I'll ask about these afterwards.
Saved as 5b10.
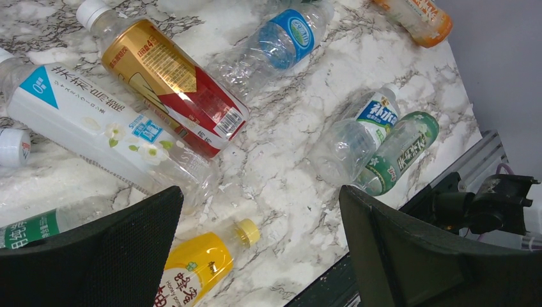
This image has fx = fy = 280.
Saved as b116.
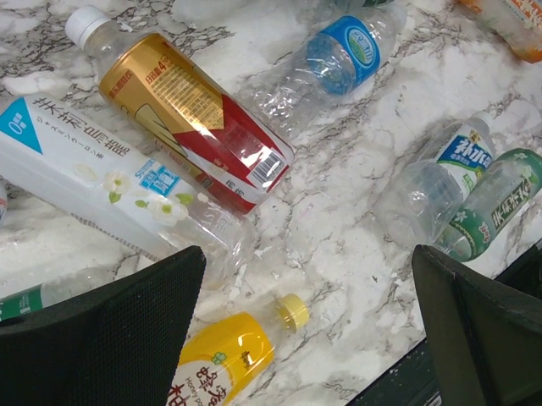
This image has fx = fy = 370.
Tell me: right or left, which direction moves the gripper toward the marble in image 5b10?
right
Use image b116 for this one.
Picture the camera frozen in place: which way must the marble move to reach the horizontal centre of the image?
left
